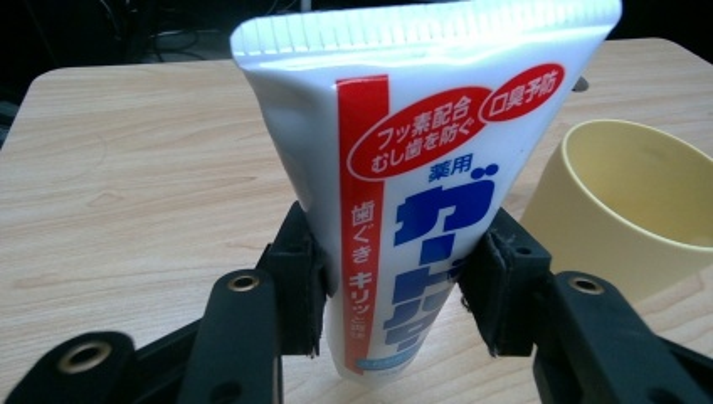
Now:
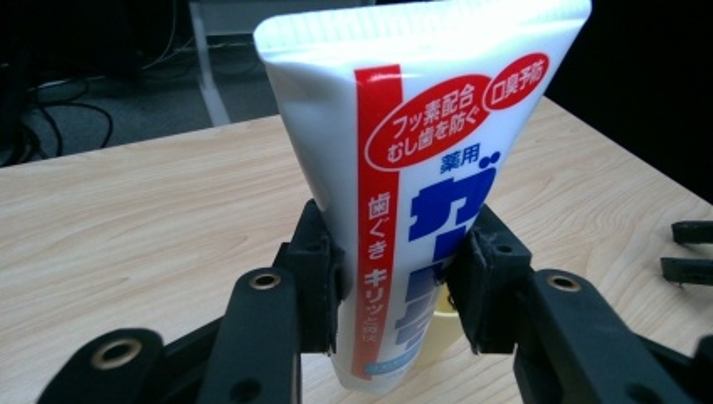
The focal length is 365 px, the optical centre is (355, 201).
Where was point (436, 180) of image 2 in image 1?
moved
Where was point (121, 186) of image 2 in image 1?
[251, 94]
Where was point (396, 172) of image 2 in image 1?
moved
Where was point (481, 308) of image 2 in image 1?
on the gripper
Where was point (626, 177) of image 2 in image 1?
out of view
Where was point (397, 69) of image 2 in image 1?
moved
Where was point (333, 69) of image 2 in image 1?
moved
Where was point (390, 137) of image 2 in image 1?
moved
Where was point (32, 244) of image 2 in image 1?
[170, 133]
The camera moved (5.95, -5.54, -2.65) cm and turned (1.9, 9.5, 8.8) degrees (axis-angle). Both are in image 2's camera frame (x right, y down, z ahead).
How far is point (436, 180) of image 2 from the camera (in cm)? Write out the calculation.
In image 1: it moved, so can't triangulate
Depth ≈ 6.8 cm
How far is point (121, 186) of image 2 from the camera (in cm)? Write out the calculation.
In image 1: (251, 94)
Lens distortion: small
Without the rotation = (251, 94) rotated by (-1.9, -9.5, -8.8) degrees = (168, 123)
Shift in y = 123 - 186 = -63 px
Pixels from centre = 123 - 201 = -78 px
Depth = (focal length × move down - pixels from centre × move ahead) / shift = (365 × (-5.54) - (-78) × (-2.65)) / (-63) = (-2022.1 - 206.7) / (-63) = -2228.8 / (-63) = 35.4 cm
